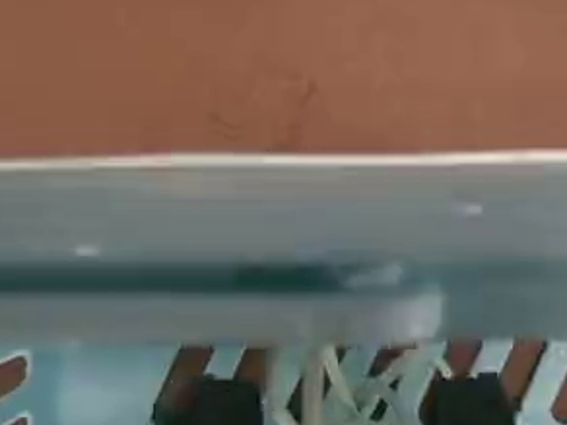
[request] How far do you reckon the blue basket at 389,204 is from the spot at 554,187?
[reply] It comes to 15 mm.
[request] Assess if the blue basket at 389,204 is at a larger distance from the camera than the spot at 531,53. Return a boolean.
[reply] false
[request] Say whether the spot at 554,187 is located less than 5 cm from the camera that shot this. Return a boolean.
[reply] false
